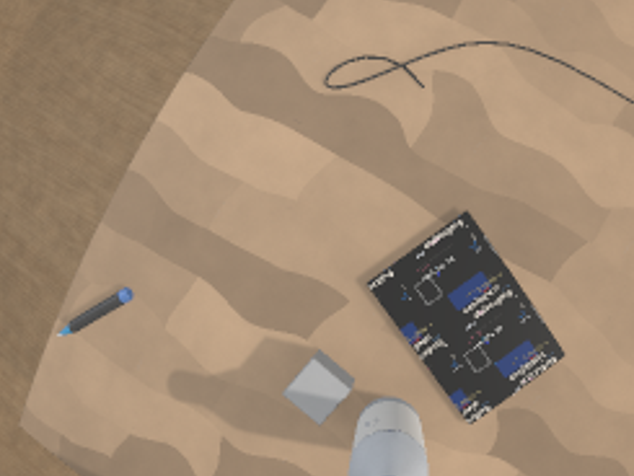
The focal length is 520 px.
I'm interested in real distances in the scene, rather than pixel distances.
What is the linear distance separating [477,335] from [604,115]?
0.860ft

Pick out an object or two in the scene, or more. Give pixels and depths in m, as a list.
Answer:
- bottle (389,459): 0.346 m
- cube (319,386): 0.444 m
- book (467,316): 0.462 m
- marker (97,311): 0.511 m

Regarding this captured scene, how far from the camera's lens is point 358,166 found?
19.36 inches

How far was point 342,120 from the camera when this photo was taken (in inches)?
19.51

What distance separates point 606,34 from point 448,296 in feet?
1.087

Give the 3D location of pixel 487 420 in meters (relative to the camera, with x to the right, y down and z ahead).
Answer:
(0.167, 0.179, 0.465)

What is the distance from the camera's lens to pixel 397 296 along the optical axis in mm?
472

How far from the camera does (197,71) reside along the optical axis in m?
0.519

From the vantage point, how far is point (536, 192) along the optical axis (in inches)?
18.36

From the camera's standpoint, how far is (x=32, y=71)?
1.605 m

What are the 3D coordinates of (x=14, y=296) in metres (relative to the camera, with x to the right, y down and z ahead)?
(-1.061, 0.169, 1.583)

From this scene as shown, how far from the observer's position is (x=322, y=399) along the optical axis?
1.455ft

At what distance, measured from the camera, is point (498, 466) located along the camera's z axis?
0.461 metres
